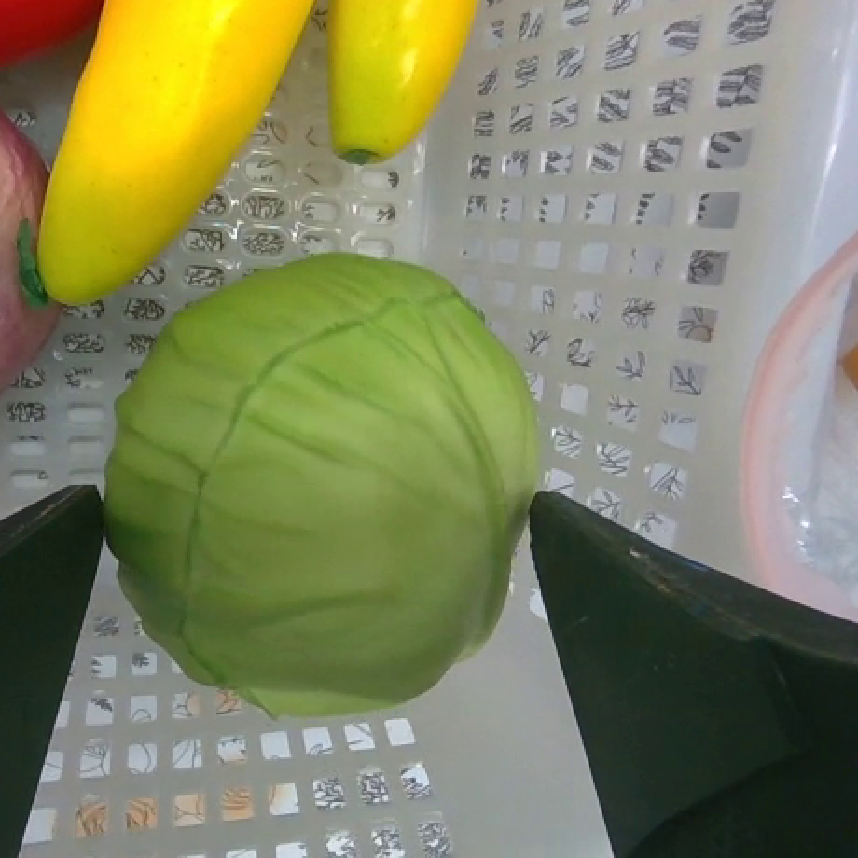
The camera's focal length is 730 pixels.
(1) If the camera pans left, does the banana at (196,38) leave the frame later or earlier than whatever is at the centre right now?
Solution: later
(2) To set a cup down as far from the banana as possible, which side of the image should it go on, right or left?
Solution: right
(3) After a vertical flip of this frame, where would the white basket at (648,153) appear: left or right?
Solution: right
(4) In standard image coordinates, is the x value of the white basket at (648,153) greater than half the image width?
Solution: yes
